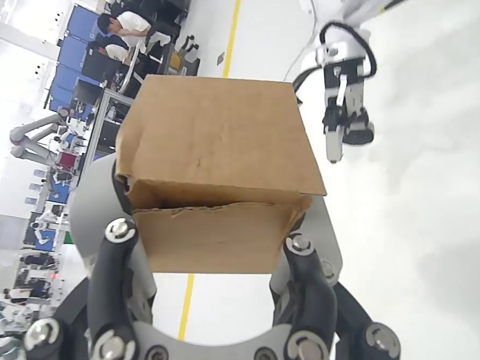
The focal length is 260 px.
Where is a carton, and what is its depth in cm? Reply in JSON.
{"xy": [219, 160], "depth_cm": 10.4}
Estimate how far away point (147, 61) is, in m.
3.22
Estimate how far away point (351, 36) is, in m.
0.34
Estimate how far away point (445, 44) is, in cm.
45.3
